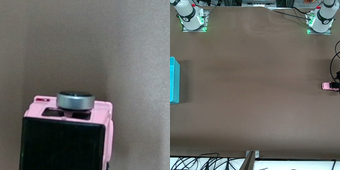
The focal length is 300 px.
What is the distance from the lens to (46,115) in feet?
0.49

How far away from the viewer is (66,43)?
19.9 cm

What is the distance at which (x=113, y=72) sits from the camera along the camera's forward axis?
199 millimetres

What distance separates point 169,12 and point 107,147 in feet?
0.31

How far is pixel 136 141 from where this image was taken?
7.97 inches

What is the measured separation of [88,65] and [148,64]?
0.130 feet

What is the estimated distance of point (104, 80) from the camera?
20.0 centimetres

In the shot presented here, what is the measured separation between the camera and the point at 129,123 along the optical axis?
0.20 metres

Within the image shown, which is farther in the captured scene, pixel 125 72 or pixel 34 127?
pixel 125 72

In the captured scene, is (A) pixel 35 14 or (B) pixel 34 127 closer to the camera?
(B) pixel 34 127

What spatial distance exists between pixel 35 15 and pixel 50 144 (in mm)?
94

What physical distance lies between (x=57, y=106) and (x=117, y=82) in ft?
0.18

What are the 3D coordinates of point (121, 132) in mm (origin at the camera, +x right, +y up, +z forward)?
(24, -31, 203)

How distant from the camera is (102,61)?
19.9 centimetres

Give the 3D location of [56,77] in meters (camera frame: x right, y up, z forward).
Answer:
(-0.019, 0.005, 0.202)

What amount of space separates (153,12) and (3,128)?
0.13 metres

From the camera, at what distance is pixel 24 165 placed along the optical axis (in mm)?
146

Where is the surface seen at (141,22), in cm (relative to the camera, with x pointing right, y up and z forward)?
(3.7, 4.0, 19.5)

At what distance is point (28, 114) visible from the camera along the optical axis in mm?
149

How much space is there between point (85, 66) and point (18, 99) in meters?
0.05

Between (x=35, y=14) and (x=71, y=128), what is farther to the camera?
(x=35, y=14)
